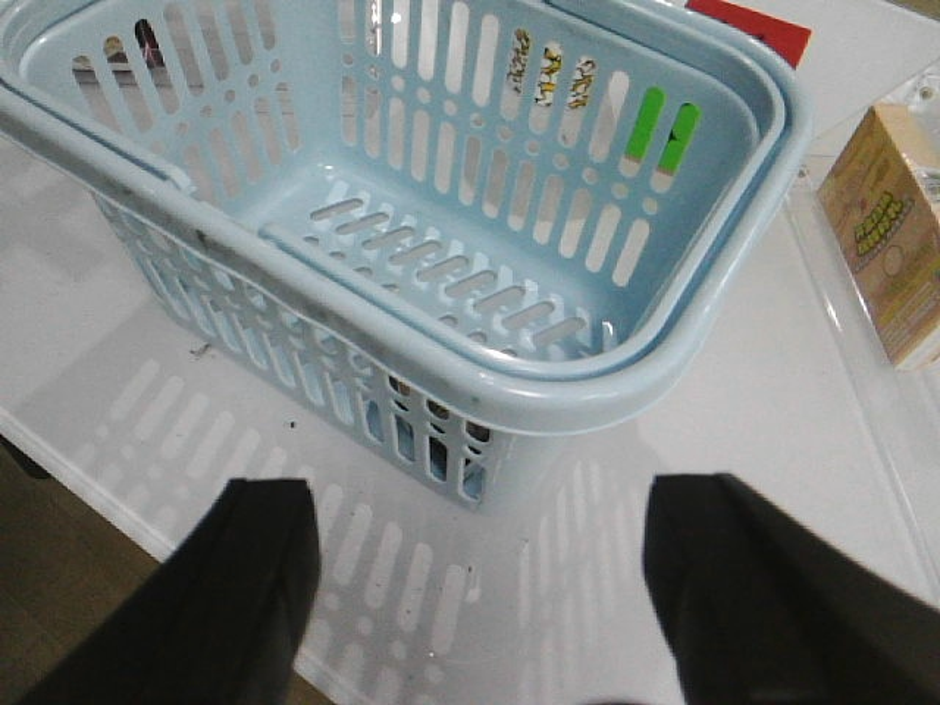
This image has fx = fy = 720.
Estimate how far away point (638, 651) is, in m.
0.356
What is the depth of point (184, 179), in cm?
25.6
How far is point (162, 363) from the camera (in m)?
0.424
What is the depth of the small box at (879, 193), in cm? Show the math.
Actual span ~ 14.9 cm
Endpoints: (879, 105), (879, 334)
Span in pixels = 334 - 105 = 229 px
Distance = focal length * actual span / span in pixels = 720 * 14.9 / 229 = 46.8 cm
